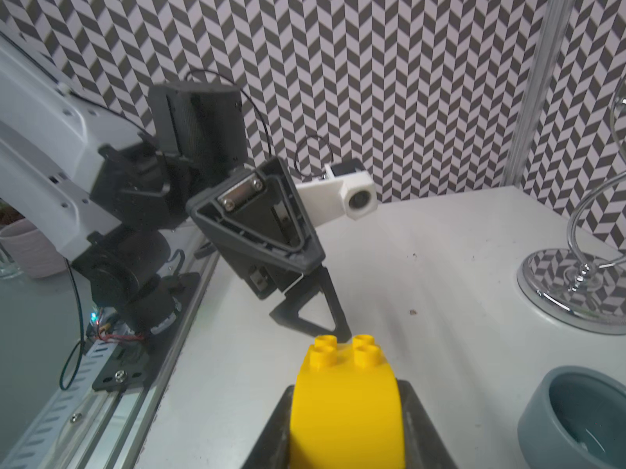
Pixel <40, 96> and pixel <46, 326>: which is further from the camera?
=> pixel <46, 326>
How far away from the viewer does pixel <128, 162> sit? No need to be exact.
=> approx. 10 in
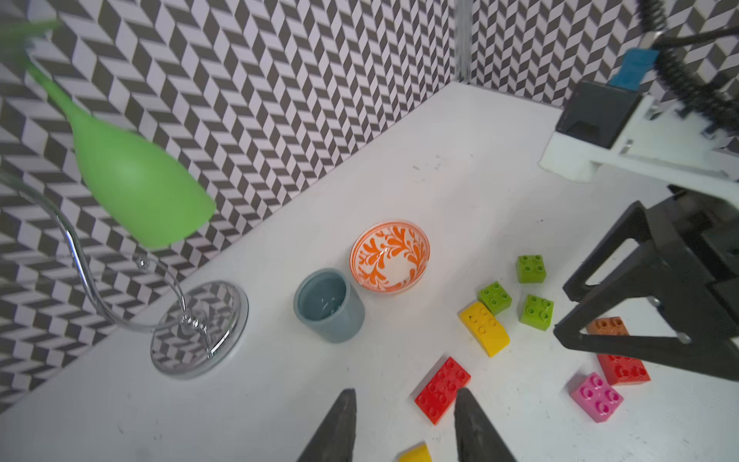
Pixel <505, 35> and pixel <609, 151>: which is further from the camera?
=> pixel <505, 35>
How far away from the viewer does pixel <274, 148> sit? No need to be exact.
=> approx. 20 in
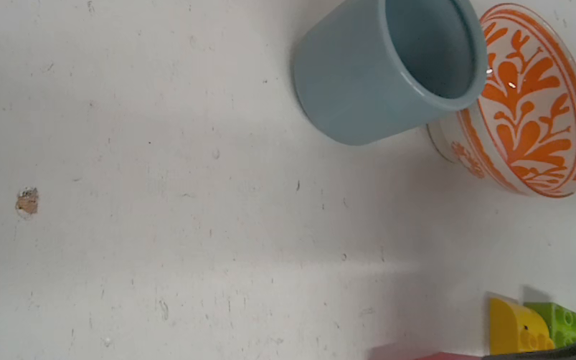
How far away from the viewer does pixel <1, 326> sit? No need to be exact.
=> approx. 7 in
